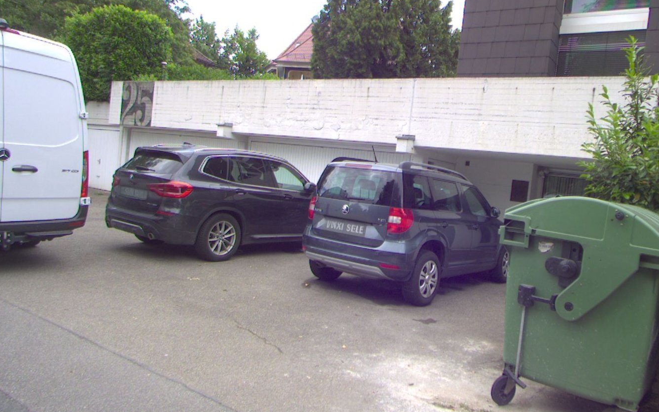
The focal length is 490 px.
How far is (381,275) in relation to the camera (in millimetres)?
5616

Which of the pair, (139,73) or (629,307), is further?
(139,73)

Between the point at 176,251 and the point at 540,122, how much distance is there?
6469mm

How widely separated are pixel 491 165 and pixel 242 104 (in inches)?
252

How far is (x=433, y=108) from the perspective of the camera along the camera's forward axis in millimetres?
9509

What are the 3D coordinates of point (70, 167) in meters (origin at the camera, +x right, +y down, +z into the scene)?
(-3.08, -0.45, 6.33)

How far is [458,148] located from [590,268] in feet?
21.7

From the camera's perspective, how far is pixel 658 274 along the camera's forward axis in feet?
8.71

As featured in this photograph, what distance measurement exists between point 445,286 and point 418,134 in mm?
3642

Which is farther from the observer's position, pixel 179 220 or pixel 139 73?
pixel 139 73

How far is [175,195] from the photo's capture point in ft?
23.2

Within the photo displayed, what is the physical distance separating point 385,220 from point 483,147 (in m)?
4.12

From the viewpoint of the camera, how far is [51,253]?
7160 millimetres

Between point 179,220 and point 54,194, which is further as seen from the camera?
point 179,220

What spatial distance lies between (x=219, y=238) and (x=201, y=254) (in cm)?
34

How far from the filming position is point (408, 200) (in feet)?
18.1

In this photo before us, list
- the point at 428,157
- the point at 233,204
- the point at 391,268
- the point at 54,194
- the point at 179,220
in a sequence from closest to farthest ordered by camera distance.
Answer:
1. the point at 391,268
2. the point at 54,194
3. the point at 179,220
4. the point at 233,204
5. the point at 428,157

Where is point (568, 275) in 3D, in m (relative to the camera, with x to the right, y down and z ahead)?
(1.49, 0.42, 2.92)

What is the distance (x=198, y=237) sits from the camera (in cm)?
724

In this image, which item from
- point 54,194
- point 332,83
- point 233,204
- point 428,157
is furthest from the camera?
point 332,83

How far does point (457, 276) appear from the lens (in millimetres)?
6820

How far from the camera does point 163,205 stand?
6888mm

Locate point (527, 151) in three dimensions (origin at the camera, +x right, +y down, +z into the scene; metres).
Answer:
(3.51, -0.93, 8.35)
